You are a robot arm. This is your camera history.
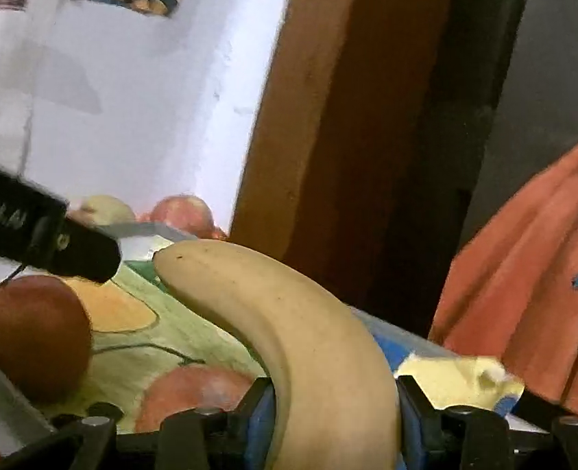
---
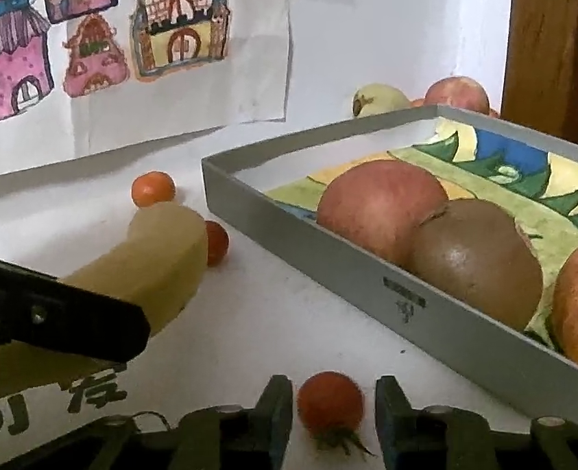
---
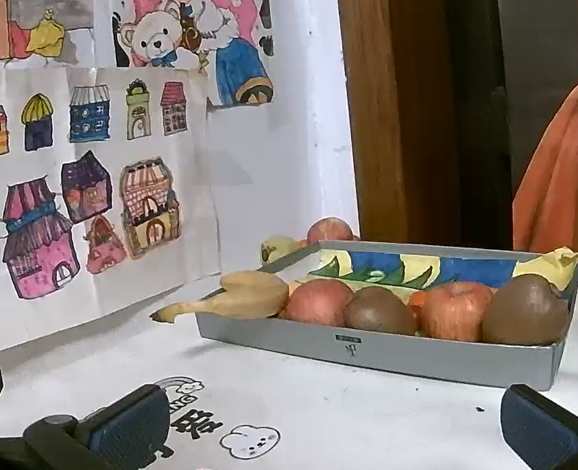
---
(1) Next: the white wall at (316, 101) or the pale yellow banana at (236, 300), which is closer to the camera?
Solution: the pale yellow banana
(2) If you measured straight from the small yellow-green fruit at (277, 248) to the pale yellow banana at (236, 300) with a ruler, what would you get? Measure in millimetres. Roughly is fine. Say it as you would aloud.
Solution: two hundred seventy-five millimetres
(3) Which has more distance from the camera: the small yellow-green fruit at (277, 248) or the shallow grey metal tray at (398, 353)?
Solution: the small yellow-green fruit
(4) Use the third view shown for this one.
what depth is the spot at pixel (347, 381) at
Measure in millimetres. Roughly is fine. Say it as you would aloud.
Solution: four hundred two millimetres
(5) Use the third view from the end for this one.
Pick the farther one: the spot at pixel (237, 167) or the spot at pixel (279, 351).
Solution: the spot at pixel (237, 167)
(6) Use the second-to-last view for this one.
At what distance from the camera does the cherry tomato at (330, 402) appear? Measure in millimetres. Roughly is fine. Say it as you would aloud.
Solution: one hundred seventy-one millimetres
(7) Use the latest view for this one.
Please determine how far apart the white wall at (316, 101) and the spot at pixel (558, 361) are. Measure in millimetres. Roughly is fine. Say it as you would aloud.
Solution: five hundred sixty-one millimetres
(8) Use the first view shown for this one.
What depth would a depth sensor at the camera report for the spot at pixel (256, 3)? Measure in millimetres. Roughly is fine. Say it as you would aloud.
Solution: five hundred forty-one millimetres
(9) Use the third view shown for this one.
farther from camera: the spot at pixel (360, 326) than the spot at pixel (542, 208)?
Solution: no
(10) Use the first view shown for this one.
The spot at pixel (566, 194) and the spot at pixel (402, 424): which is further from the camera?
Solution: the spot at pixel (566, 194)
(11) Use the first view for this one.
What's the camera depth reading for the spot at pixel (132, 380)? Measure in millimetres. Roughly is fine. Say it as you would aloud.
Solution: two hundred eighty-four millimetres
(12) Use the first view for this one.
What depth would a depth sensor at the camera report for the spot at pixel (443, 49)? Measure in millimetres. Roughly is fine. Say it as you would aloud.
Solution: six hundred thirty millimetres
